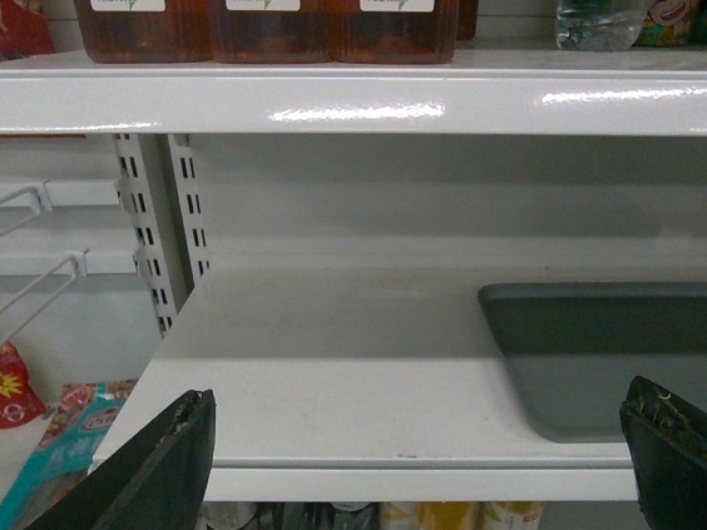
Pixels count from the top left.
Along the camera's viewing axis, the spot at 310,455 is 16.1 inches out.
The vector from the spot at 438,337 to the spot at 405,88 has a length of 13.6 inches.
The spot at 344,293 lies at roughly 25.2 inches from the camera.
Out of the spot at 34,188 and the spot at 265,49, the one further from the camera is the spot at 34,188.
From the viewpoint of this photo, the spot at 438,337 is 21.7 inches away.
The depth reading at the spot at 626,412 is 3.8 inches.
